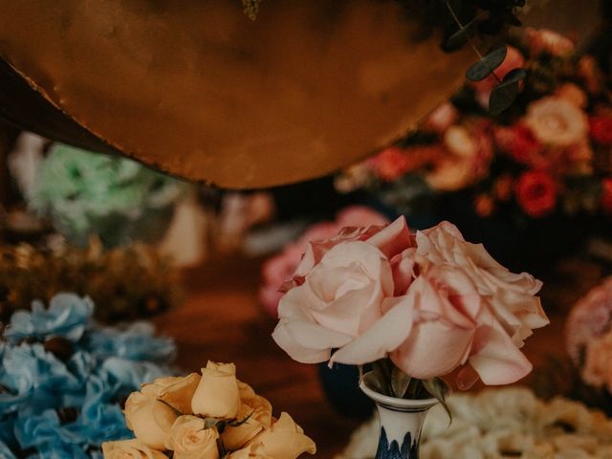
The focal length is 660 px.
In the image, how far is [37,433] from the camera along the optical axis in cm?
56

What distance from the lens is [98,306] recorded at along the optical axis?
848 millimetres

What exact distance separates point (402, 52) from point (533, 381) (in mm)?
515

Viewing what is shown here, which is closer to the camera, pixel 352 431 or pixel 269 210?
pixel 352 431

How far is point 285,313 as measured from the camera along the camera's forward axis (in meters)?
0.38

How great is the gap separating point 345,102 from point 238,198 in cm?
137

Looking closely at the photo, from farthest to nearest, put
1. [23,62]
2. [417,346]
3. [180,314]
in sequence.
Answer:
[180,314]
[23,62]
[417,346]

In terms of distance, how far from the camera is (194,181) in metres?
0.53

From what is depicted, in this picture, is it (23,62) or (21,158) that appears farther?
(21,158)

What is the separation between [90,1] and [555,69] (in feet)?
2.92

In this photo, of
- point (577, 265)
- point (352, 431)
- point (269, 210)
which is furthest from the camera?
point (269, 210)

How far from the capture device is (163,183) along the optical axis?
113 centimetres

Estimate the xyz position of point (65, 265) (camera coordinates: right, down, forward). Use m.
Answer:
(-0.31, 0.05, 0.84)

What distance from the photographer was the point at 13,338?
0.63 meters

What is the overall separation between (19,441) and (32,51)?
335 millimetres

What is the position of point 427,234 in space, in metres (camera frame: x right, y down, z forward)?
(0.07, 0.00, 0.40)

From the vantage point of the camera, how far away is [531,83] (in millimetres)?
1140

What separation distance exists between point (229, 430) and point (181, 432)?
37mm

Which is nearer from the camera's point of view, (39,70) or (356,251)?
(356,251)

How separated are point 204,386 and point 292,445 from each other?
0.07 m

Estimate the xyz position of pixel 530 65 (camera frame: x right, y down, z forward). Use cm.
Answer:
(35, -26, 103)

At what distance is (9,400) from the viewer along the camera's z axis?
1.87 ft

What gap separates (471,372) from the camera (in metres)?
0.40
